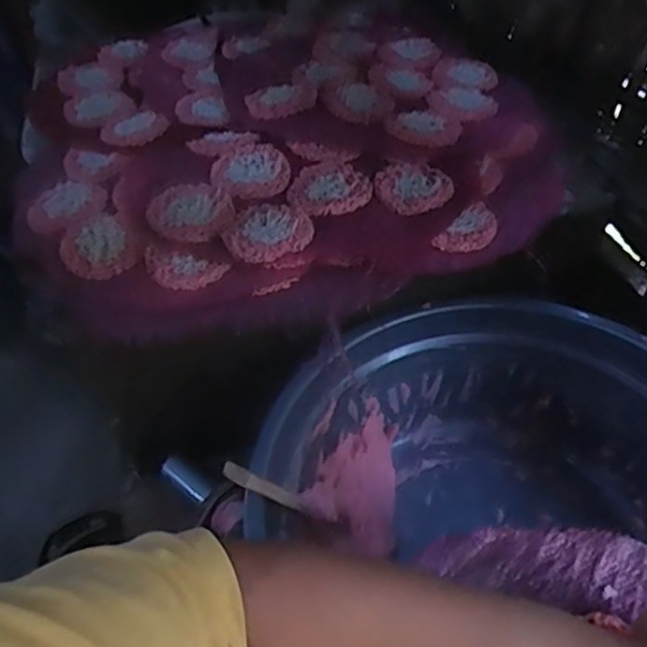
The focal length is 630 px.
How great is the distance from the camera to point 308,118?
0.686 metres

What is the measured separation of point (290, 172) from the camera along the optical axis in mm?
621

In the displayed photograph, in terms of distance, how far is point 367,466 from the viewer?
2.159ft

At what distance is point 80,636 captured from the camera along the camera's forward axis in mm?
247

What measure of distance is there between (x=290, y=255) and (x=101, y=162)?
0.258 metres

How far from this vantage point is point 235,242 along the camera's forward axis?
552 mm

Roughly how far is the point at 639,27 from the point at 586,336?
43.4 cm

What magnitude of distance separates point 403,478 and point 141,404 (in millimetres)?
293

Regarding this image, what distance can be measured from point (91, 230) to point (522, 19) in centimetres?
75.8

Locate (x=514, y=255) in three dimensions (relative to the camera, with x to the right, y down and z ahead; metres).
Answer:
(0.175, -0.063, 0.572)

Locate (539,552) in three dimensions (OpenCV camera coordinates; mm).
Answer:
(148, 157, 424)

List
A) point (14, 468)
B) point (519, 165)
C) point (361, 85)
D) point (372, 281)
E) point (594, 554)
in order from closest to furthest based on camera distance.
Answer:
point (594, 554), point (372, 281), point (519, 165), point (361, 85), point (14, 468)

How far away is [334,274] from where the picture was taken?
1.798 ft

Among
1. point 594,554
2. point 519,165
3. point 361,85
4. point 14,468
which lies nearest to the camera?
point 594,554

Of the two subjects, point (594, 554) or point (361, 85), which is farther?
point (361, 85)

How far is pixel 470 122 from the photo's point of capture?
696 mm

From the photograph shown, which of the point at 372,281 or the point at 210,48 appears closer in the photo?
the point at 372,281

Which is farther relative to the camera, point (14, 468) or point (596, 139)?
point (14, 468)

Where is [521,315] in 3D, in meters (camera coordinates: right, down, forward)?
(0.194, -0.008, 0.612)

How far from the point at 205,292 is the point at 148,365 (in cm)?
7.8

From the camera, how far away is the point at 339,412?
61.2cm

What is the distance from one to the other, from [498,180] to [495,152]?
0.050 m

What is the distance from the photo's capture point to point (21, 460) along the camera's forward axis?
173.9 centimetres
